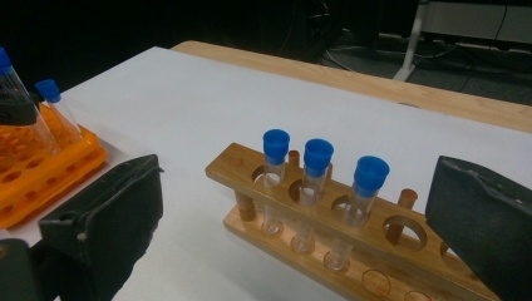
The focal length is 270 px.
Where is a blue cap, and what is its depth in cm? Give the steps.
Location: (276, 138)
Edge pixels: (276, 129), (276, 164)
Size in pixels = 164 - 129 = 35 px
Actual size ~ 2.2 cm
Depth = focal length * actual size / size in pixels = 270 * 2.2 / 35 = 17.0 cm
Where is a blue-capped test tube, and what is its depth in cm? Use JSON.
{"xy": [372, 172], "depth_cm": 13.9}
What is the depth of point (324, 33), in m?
1.870
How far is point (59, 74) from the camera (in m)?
0.952
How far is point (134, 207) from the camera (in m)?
0.071
